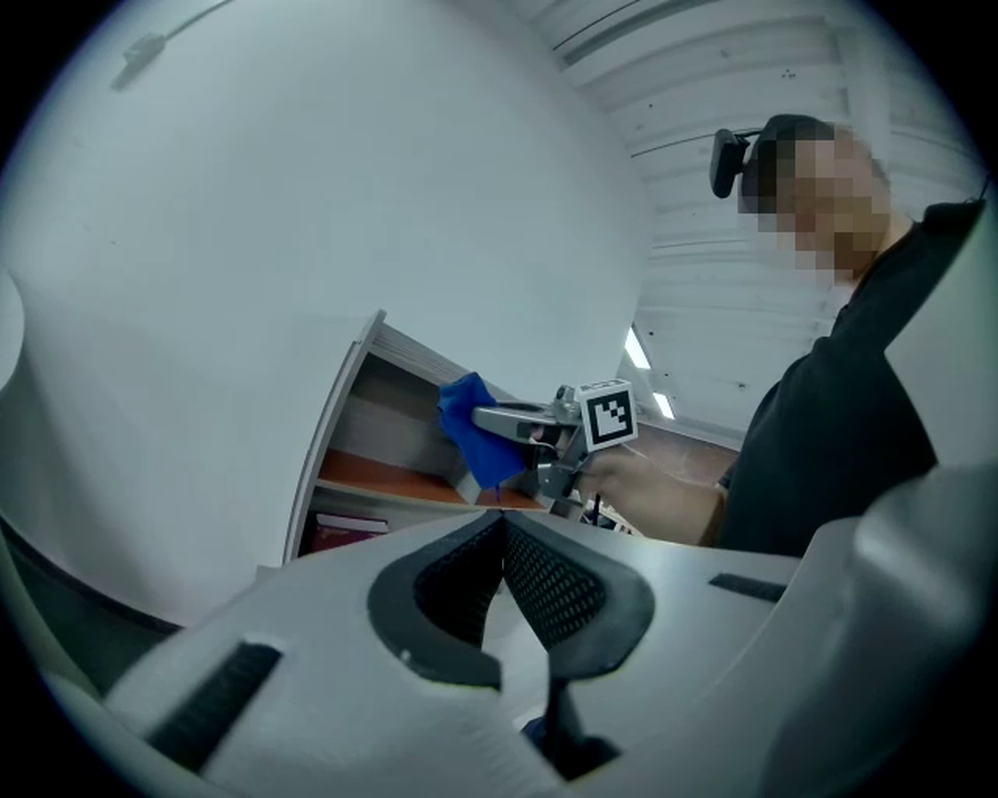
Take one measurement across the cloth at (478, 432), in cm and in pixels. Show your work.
Actual size ≈ 14.2 cm
Edges: (451, 383), (505, 480)
Apparent size = sqrt((505 - 451)^2 + (480 - 383)^2) = 111 px
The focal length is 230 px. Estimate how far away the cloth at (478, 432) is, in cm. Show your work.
Distance from the camera = focal length * actual size / apparent size = 230 * 14.2 / 111 = 29.4 cm
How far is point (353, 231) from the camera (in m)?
0.344
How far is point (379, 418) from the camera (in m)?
0.447
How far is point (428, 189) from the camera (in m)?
0.402
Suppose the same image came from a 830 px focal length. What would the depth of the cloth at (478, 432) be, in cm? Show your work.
Distance from the camera = focal length * actual size / apparent size = 830 * 14.2 / 111 = 106.2 cm
